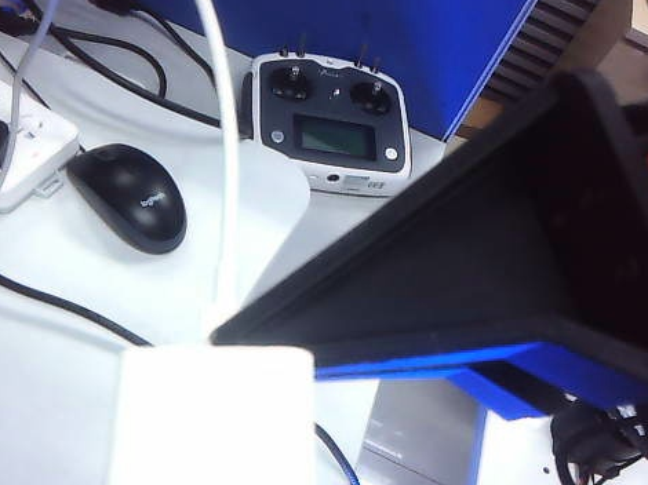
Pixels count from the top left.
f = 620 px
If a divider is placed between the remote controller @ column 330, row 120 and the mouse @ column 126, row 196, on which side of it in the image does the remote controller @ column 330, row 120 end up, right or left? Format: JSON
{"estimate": "right"}
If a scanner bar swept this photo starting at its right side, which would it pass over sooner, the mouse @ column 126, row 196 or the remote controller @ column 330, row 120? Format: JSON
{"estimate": "the remote controller"}
